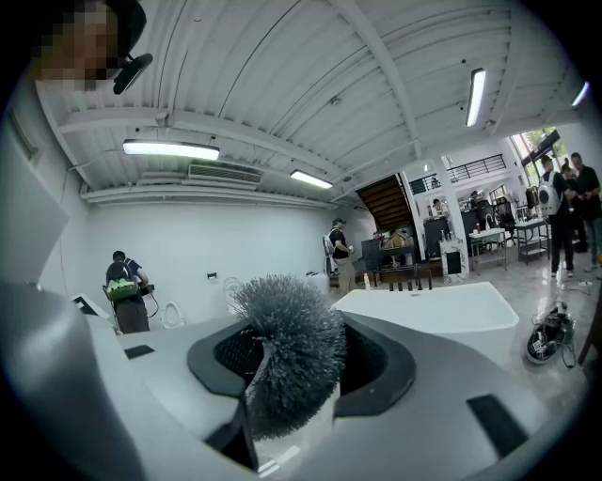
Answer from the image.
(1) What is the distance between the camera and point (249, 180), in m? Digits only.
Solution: 2.29
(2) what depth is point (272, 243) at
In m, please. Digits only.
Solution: 3.21
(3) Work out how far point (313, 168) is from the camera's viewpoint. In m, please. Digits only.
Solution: 2.74
